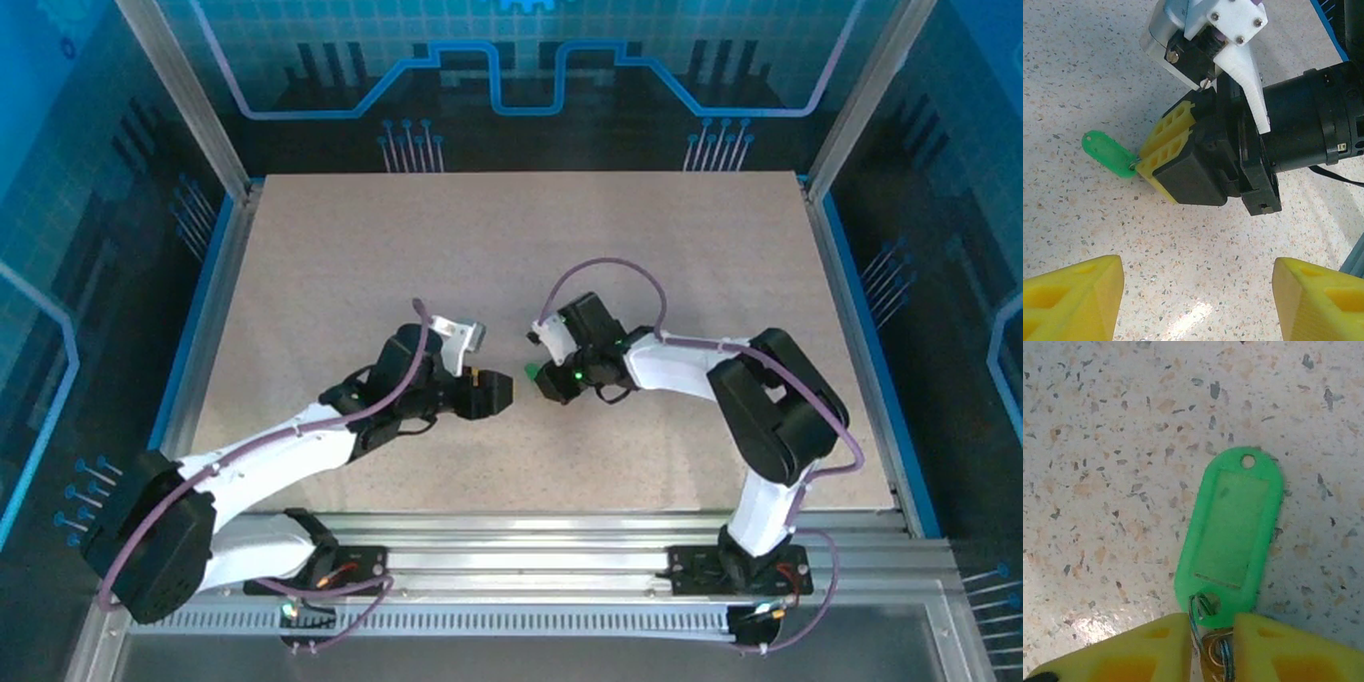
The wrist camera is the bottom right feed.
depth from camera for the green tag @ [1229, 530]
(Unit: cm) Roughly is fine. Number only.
10
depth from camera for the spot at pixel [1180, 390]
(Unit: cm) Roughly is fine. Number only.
11
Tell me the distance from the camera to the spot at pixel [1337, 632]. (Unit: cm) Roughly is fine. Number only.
10
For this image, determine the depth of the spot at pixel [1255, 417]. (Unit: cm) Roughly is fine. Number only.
10
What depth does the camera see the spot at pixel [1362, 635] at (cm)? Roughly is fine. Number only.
9
